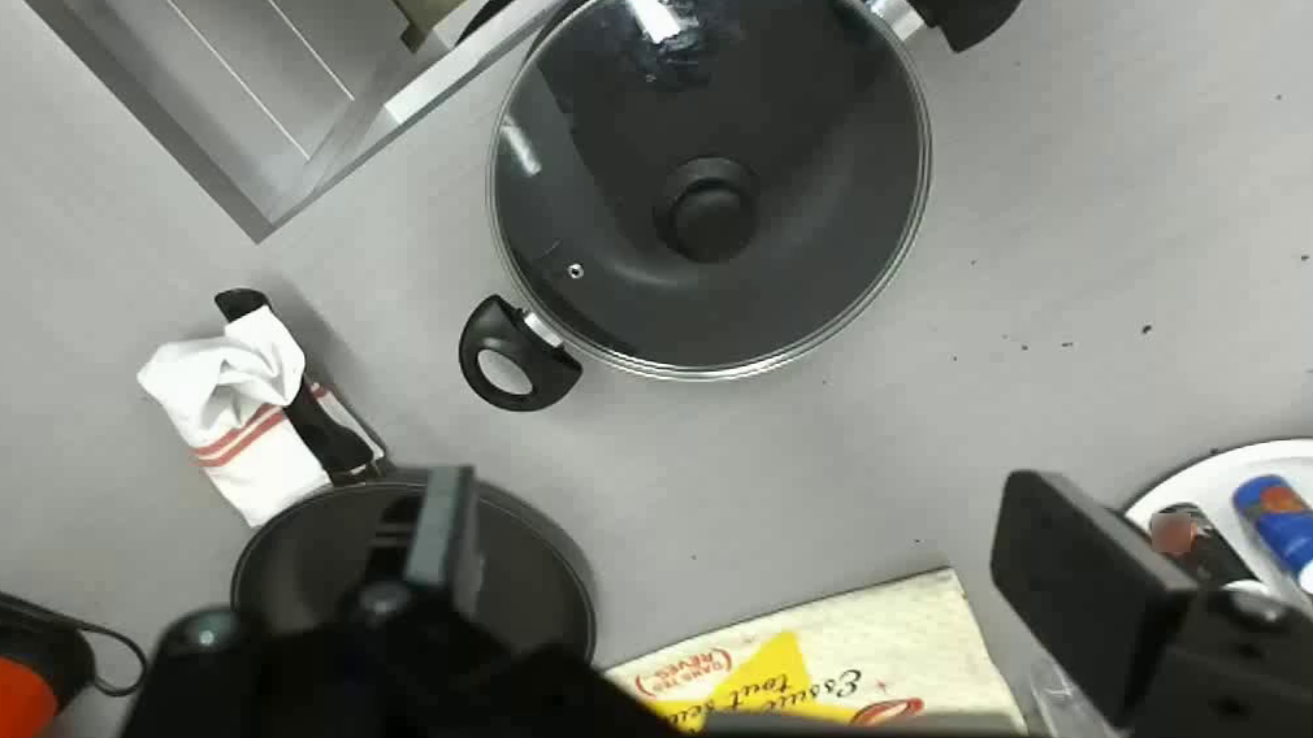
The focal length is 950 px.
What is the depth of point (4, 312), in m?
0.74
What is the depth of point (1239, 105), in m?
0.60
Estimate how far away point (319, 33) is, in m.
1.09
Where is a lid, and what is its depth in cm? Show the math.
Location: (711, 164)
Edges: (512, 89), (907, 243)
Span in pixels = √((907 − 512)² + (243 − 89)²) = 424 px
Physical span ≈ 24.0 cm
Distance = focal length × physical span / span in pixels = 950 × 24.0 / 424 = 53.8 cm
